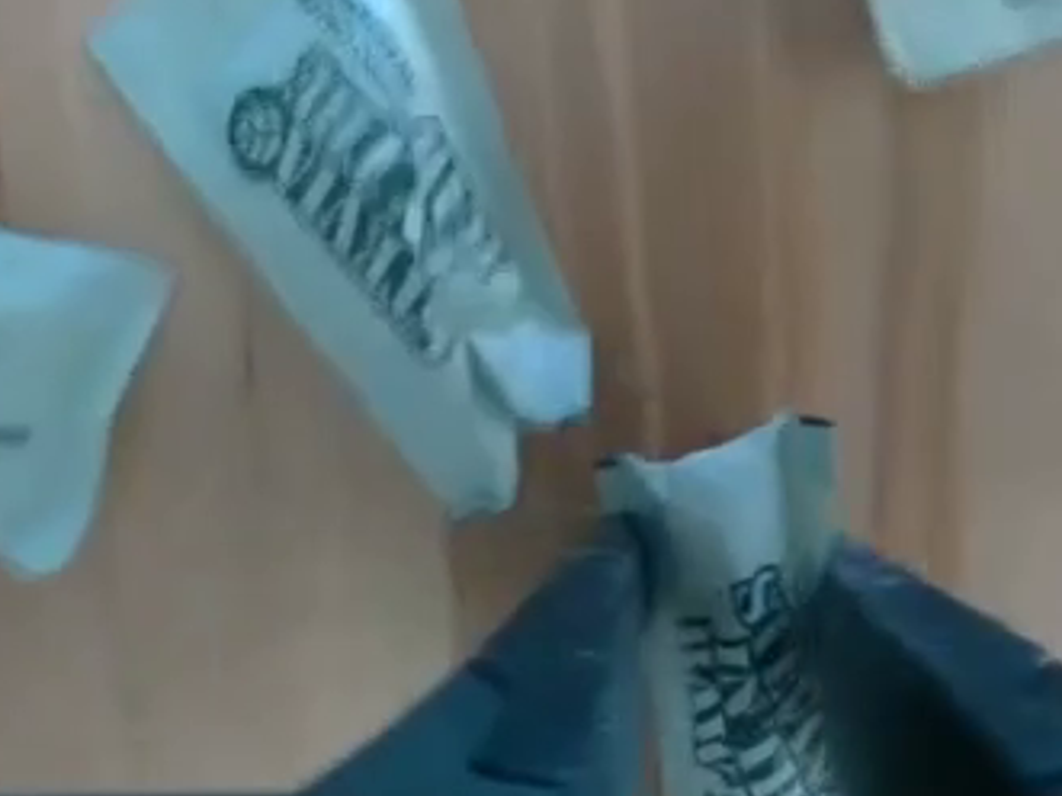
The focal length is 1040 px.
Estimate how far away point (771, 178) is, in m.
0.088
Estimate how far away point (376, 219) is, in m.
0.089
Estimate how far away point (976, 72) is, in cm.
8.6
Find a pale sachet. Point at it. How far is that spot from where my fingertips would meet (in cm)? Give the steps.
Where the fingertips would meet: pixel (736, 569), depth ≈ 10.9 cm
Pale sachet: pixel (287, 52), depth ≈ 8.6 cm
Forward = object depth - fingertip depth = 8.6 - 10.9 = -2.3 cm
Right of the fingertips ≈ -3.9 cm
Down from the fingertips ≈ -4.7 cm
Distance = √(forward² + right² + down²) = √((-2.3)² + (-3.9)² + (-4.7)²) = 6.5 cm
